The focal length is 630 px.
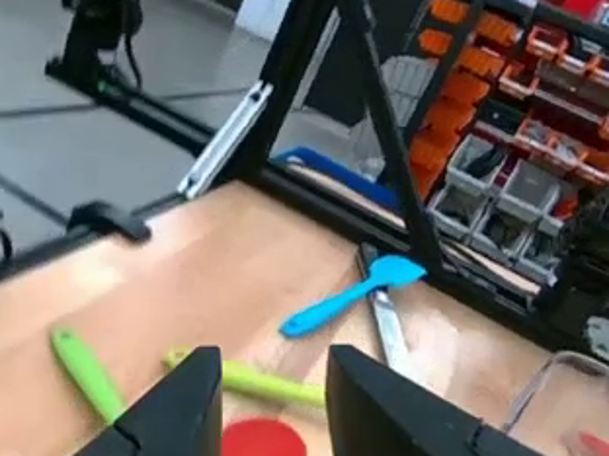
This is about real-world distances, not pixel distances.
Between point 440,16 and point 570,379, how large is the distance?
2189mm

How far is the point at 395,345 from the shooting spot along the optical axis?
0.49 meters

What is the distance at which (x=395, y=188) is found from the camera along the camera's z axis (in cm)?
65.6

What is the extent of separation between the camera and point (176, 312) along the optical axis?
42.0cm

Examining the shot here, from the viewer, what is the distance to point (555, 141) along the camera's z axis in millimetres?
2203

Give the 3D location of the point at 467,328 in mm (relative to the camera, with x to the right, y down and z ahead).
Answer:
(149, 95, 611)

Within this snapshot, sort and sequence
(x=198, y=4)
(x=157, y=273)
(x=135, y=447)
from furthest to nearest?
(x=198, y=4), (x=157, y=273), (x=135, y=447)

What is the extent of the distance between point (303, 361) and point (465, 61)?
228.3 centimetres

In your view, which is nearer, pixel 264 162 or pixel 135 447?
pixel 135 447

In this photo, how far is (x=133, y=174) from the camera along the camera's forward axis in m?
2.70

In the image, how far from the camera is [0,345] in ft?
1.04

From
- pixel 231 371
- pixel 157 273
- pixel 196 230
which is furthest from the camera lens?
pixel 196 230

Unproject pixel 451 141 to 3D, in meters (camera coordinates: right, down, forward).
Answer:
(0.542, -0.325, 2.514)

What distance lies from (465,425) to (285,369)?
0.35 m

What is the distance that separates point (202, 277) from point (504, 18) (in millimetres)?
2258

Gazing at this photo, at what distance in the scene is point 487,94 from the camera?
2.42m

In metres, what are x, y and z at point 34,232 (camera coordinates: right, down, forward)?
(-0.872, 0.014, 1.922)

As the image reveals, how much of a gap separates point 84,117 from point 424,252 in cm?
273.4

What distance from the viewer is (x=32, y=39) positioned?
3811mm

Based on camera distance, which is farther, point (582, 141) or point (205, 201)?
point (582, 141)

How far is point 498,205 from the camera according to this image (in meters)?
2.22

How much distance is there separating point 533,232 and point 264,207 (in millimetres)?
1719

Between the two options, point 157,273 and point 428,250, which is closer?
point 157,273
